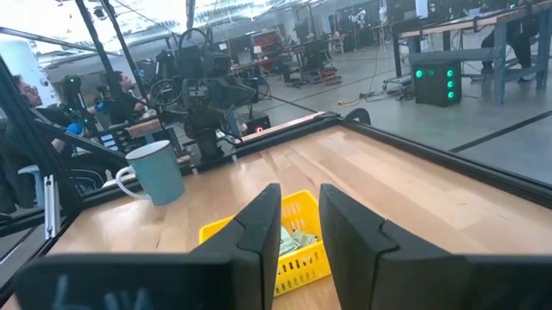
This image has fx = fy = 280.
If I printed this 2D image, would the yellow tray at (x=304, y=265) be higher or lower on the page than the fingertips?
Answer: Lower.
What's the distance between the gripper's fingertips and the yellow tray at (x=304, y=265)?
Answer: ~20.1 centimeters.
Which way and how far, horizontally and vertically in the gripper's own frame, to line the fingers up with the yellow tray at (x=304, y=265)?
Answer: Right: 1.8 centimeters, down: 15.1 centimeters.
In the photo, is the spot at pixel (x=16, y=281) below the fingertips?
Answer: Yes.
